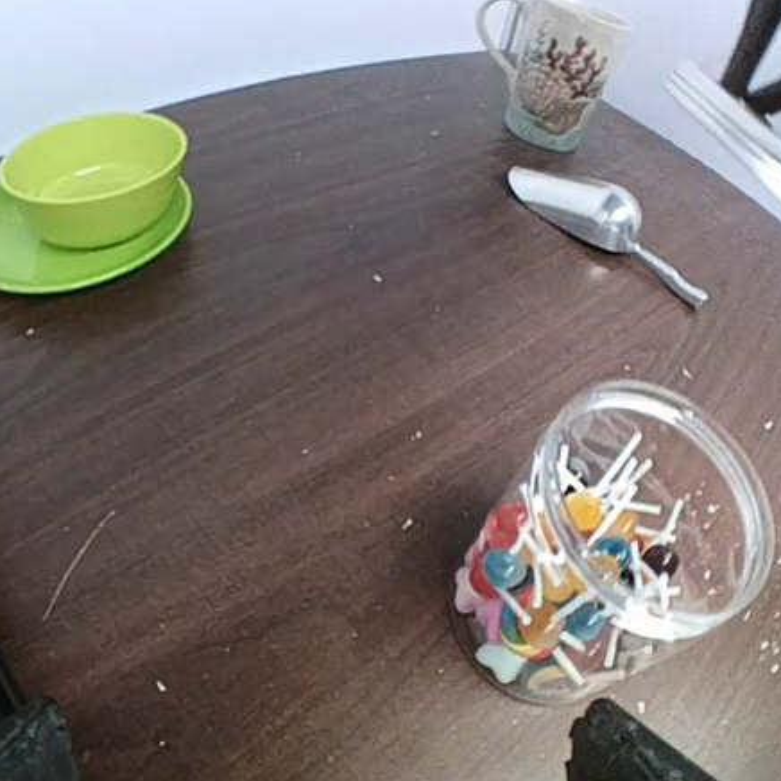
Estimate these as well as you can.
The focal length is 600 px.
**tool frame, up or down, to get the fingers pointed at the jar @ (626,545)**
Down.

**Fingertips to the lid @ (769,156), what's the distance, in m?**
0.176 meters.

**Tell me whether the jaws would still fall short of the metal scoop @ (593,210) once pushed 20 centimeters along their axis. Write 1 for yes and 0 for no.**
1

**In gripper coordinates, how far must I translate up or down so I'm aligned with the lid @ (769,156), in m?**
0.105 meters up.

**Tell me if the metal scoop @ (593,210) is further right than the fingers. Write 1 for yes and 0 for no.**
1

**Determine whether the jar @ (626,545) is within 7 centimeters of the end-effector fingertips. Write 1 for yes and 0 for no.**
0

